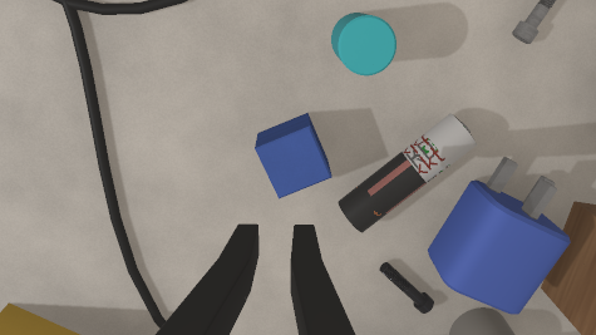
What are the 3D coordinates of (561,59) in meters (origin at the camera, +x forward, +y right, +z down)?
(0.201, 0.119, -0.049)

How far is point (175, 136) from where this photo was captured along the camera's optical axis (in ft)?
0.689

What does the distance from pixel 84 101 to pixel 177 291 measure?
10.0 cm

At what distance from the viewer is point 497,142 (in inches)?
8.43

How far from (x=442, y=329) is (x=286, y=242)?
0.101 metres

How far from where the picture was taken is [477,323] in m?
0.236

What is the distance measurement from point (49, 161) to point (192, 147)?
0.202ft

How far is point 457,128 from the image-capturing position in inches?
7.65

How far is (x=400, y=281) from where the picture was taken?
23.1 cm

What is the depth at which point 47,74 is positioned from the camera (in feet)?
0.655

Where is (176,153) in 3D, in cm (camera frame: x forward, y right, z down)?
(21.3, -5.4, -0.6)

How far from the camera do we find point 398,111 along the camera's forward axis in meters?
0.208

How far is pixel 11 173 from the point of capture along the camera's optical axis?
0.214 m

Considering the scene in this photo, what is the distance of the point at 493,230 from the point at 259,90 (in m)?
0.116
